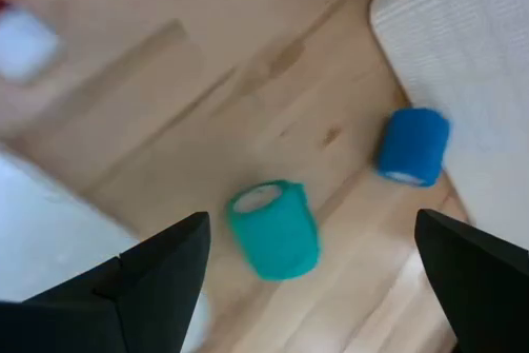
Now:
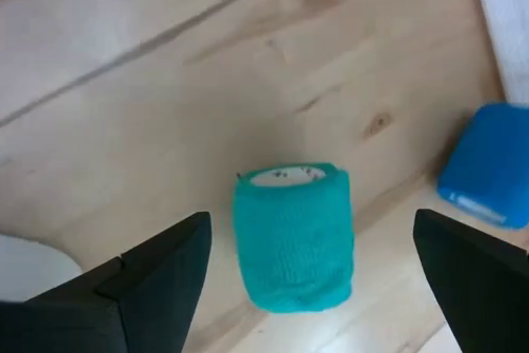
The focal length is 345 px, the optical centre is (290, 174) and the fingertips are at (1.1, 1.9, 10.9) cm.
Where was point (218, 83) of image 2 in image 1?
[226, 129]
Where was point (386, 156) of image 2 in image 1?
[341, 156]
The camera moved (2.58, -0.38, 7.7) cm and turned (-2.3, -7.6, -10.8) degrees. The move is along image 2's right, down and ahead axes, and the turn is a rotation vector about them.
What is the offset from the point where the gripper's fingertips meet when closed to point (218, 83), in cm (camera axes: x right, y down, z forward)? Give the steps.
In image 1: (226, 129)
Lens distortion: small
With the camera's turn undone = (226, 129) rotated by (2.3, 7.6, 10.8) degrees = (283, 109)
Disparity in x = 283 - 218 = 65 px
Pixels from centre = 283 - 290 = -7 px
Depth = (focal length * move right - pixels from centre * move ahead) / disparity = (345 * 2.58 - (-7) * 7.7) / 65 = (890.1 - (-53.9)) / 65 = 944 / 65 = 14.5 cm
Right of the camera = (x - centre x) * depth / focal length = (218 - 290) * 14.5 / 345 = -3.0 cm
Down from the camera = (y - centre y) * depth / focal length = (83 - 174) * 14.5 / 345 = -3.8 cm
Offset = (right, down, depth) - fingertips = (-3.0, -3.8, 14.5) - (1.1, 1.9, 10.9) = (-4.1, -5.7, 3.6) cm
Between the fingers? no
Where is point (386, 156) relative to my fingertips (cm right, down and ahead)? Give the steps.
In image 1: (341, 156)
Lens distortion: small
With the camera's turn undone = (341, 156) rotated by (2.3, 7.6, 10.8) degrees = (393, 156)
Disparity in x = 393 - 386 = 7 px, too small to triangulate
Depth by eye ~ 18.2 cm
Right of the camera = (x - centre x) * depth / focal length = (386 - 290) * 18.2 / 345 = 5.1 cm
Down from the camera = (y - centre y) * depth / focal length = (156 - 174) * 18.2 / 345 = -0.9 cm
Offset = (right, down, depth) - fingertips = (5.1, -0.9, 18.2) - (1.1, 1.9, 10.9) = (4.0, -2.8, 7.3) cm
Between the fingers? no
